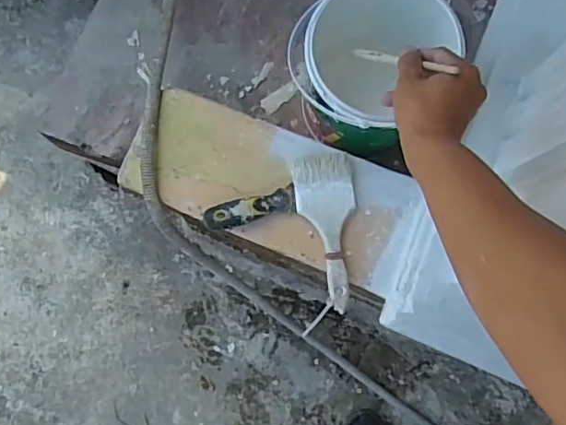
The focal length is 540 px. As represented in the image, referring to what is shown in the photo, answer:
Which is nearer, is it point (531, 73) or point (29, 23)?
point (531, 73)

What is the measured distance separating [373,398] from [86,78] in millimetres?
824

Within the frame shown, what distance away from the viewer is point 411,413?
1.123 m

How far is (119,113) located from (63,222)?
18.70 inches

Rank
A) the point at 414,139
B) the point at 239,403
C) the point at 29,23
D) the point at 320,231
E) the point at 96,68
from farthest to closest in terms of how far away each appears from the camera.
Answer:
the point at 29,23, the point at 239,403, the point at 96,68, the point at 320,231, the point at 414,139

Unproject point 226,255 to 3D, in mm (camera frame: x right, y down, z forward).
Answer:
(-119, 91, 1136)

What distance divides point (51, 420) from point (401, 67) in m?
1.014

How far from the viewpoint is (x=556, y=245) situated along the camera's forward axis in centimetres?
33.6

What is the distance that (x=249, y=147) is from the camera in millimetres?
705

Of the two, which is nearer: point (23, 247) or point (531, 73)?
point (531, 73)

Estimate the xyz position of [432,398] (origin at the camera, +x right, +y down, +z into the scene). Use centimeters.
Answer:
(30.8, 38.3, 112.8)

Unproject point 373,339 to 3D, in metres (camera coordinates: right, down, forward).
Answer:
(0.190, 0.266, 1.142)

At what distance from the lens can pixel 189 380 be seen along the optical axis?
1.122m

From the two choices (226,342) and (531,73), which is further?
(226,342)

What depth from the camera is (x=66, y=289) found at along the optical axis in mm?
1145

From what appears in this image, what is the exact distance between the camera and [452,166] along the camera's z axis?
1.373 feet

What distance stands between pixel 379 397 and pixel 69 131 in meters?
0.793

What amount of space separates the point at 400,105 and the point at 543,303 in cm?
23.2

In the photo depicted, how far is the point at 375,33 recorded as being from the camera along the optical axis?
692 millimetres

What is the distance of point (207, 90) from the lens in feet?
2.664

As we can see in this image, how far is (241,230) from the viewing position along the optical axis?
0.688m

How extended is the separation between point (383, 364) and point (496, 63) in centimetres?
66.9

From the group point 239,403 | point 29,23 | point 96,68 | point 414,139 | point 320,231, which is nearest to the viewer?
point 414,139
